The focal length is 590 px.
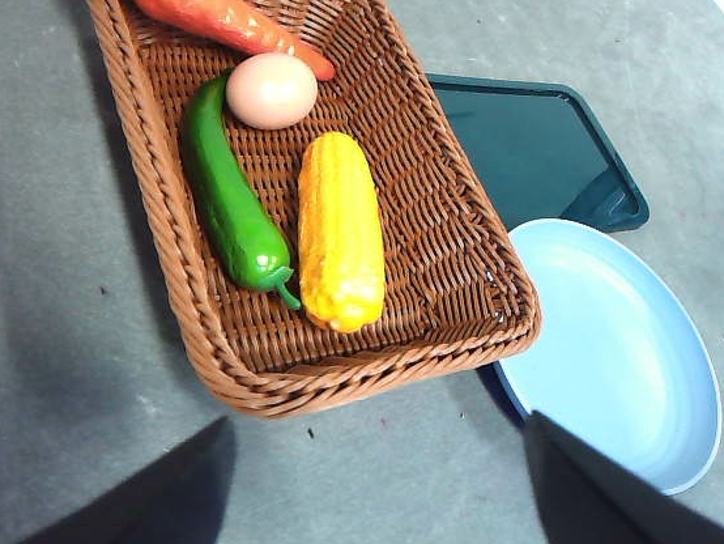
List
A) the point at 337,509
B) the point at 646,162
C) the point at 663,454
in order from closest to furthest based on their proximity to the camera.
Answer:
the point at 337,509
the point at 663,454
the point at 646,162

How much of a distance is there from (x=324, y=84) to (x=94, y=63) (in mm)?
149

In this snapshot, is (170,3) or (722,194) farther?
(722,194)

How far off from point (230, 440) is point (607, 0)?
83.1 centimetres

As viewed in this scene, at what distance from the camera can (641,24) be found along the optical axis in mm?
781

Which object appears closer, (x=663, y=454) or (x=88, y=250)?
(x=88, y=250)

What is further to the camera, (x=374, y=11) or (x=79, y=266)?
(x=374, y=11)

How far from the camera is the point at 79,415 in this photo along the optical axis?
26.7 centimetres

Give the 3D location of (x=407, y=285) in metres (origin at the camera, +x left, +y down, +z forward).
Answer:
(-0.028, 0.009, 0.372)

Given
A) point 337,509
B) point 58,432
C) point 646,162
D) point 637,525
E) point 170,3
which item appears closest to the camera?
point 637,525

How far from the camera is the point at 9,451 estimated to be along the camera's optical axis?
24.9 cm

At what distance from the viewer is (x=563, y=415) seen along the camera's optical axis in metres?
0.38

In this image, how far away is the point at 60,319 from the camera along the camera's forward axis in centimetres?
28.5

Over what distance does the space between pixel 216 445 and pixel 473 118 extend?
445 millimetres

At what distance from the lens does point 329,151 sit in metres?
0.35

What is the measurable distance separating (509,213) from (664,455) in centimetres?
20.3

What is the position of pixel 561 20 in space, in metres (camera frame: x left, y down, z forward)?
(-0.228, -0.288, 0.683)

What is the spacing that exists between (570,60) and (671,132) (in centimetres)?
14.1

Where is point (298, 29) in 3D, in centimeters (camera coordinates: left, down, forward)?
(4.5, -17.3, 43.2)

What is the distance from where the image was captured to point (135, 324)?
298mm

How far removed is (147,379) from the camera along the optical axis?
0.29 metres

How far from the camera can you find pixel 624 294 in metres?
0.46

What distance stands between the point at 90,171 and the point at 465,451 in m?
0.26
